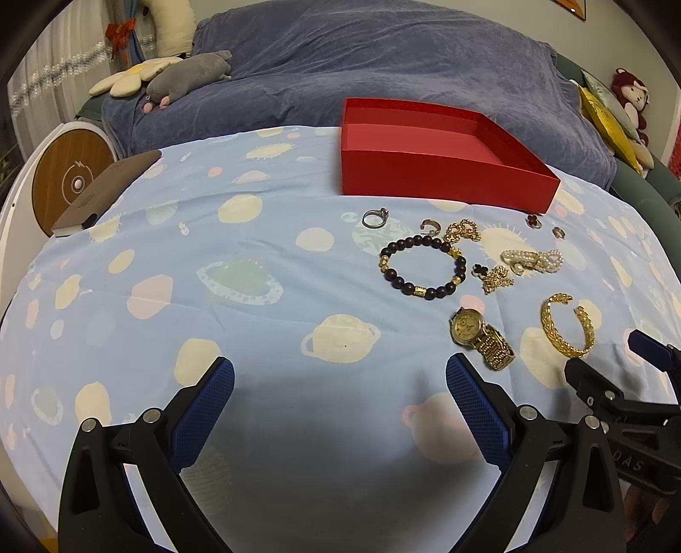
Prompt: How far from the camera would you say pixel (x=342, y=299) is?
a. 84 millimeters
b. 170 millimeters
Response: b. 170 millimeters

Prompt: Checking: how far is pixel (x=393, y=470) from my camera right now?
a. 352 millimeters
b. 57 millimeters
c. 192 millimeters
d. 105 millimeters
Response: d. 105 millimeters

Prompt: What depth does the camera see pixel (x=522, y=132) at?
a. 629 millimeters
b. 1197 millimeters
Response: a. 629 millimeters

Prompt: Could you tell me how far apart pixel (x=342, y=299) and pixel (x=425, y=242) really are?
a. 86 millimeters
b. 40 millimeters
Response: a. 86 millimeters

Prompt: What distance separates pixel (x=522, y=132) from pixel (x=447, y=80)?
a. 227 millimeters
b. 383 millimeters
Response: b. 383 millimeters

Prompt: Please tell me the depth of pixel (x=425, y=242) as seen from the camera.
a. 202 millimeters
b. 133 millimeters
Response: a. 202 millimeters

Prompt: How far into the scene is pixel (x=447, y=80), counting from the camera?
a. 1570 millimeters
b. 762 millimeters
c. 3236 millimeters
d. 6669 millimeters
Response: b. 762 millimeters

